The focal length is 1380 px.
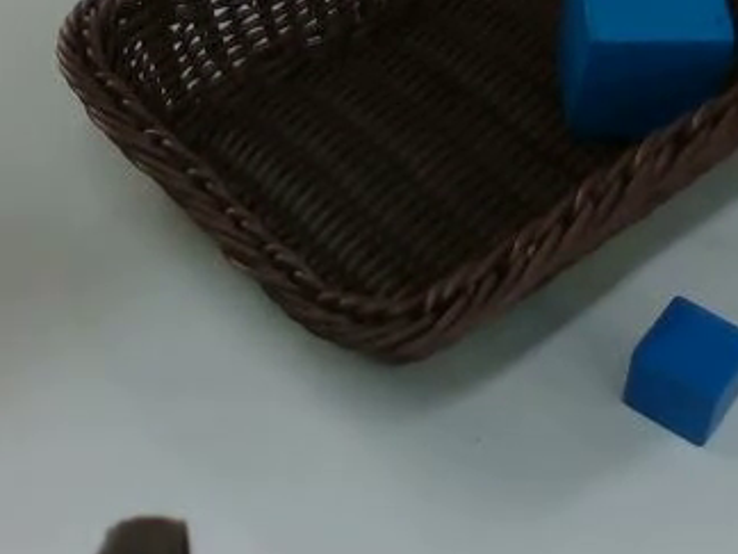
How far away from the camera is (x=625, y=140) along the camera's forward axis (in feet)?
1.745

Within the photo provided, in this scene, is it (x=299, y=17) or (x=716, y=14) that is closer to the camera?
(x=716, y=14)

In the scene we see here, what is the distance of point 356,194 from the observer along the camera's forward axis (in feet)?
1.695

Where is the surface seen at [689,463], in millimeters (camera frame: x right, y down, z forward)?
(101, 59, 458)

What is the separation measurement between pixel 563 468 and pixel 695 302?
0.282 ft

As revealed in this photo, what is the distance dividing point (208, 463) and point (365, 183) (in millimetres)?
128

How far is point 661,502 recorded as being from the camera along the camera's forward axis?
0.449 m

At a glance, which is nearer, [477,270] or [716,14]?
[477,270]

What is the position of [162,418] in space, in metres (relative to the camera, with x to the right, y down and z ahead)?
(-0.069, 0.048, 0.465)

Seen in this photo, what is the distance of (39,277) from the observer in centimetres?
50.4

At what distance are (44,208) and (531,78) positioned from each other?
19.8 centimetres

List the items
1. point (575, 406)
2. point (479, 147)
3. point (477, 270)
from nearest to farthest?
point (477, 270) < point (575, 406) < point (479, 147)

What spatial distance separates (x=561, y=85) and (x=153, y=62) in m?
0.157

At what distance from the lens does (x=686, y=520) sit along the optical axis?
0.445 m

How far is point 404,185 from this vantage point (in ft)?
1.706

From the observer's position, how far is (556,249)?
0.430 metres

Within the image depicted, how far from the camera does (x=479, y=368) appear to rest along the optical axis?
1.574 ft

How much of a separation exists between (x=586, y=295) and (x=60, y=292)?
0.189m

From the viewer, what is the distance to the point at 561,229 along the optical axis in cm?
43.2

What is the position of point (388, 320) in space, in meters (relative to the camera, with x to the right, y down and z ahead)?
(0.006, 0.013, 0.415)

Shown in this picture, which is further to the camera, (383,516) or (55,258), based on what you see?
(55,258)

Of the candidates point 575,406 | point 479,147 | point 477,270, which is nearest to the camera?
point 477,270

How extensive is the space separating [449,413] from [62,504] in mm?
131
